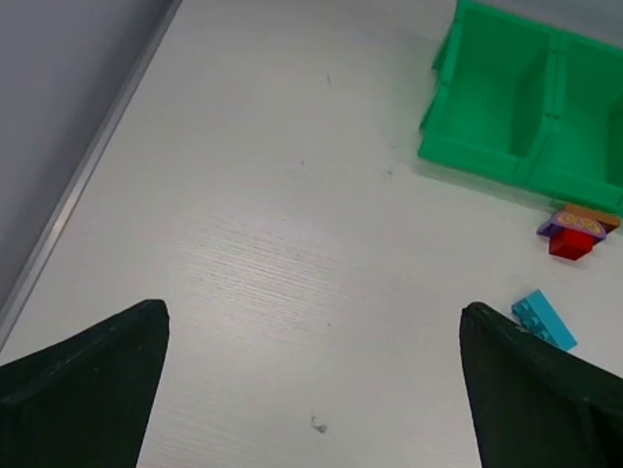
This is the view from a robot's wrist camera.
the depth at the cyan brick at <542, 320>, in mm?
~504 millimetres.
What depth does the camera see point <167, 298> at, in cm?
~50.4 centimetres.
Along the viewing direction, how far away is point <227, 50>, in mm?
~624 millimetres.
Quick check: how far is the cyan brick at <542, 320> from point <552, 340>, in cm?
~2.1 centimetres.
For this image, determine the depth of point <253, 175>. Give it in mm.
~565 millimetres.
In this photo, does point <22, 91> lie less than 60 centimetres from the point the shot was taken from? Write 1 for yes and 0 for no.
1
